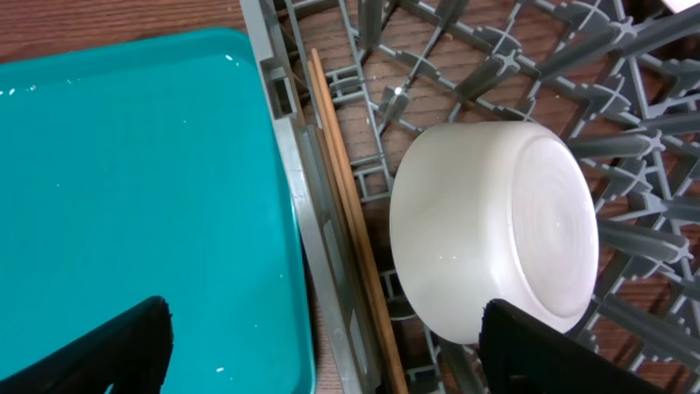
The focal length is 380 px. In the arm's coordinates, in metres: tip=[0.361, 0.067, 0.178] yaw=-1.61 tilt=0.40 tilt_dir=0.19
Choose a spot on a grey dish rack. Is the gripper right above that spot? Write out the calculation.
Grey dish rack: pixel (657, 121)
Spot straight below the gripper: (345, 236)
Gap right in the image ≈ 0.189 m
Gap up in the image ≈ 0.069 m
Image right, in the arm's axes = (cos(yaw), sin(yaw)) = (cos(-1.61), sin(-1.61)) = (-0.039, -0.999)
Image up, in the arm's axes = (-sin(yaw), cos(yaw)) = (0.999, -0.039)
Move = gap right × image right + gap up × image up = 0.189 × (-0.039, -0.999) + 0.069 × (0.999, -0.039) = (0.062, -0.192) m
Target = tip + move = (0.361, 0.067) + (0.062, -0.192) = (0.423, -0.125) m
Length of the move = √(0.062² + (-0.192)²) = 0.202 m
Lined up (within 0.02 m)? 0.202 ≥ 0.02, so no
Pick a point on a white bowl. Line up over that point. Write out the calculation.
White bowl: pixel (494, 238)
Spot straight below the gripper: (345, 236)
Gap right in the image ≈ 0.061 m
Gap up in the image ≈ 0.012 m
Image right, in the arm's axes = (cos(yaw), sin(yaw)) = (cos(-1.61), sin(-1.61)) = (-0.039, -0.999)
Image up, in the arm's axes = (-sin(yaw), cos(yaw)) = (0.999, -0.039)
Move = gap right × image right + gap up × image up = 0.061 × (-0.039, -0.999) + 0.012 × (0.999, -0.039) = (0.010, -0.061) m
Target = tip + move = (0.361, 0.067) + (0.010, -0.061) = (0.371, 0.006) m
Length of the move = √(0.010² + (-0.061)²) = 0.062 m
Already lined up (within 0.02 m)? 0.062 ≥ 0.02, so no
